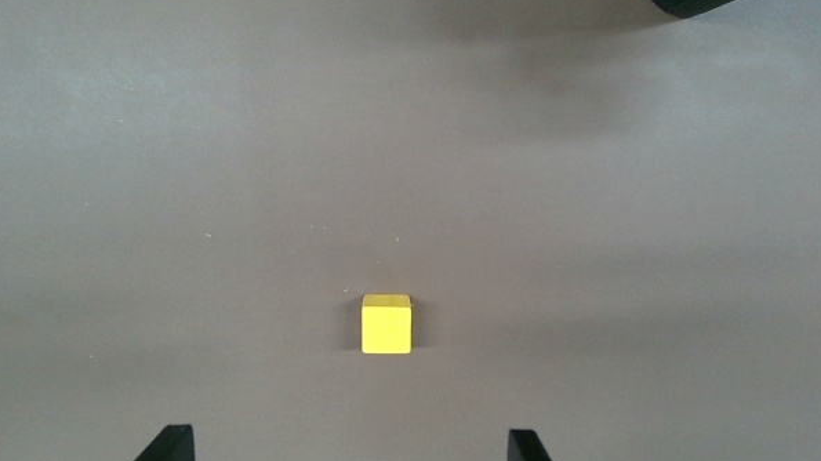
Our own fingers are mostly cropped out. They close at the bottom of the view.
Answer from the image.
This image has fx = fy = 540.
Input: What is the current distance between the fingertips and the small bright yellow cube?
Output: 371 mm
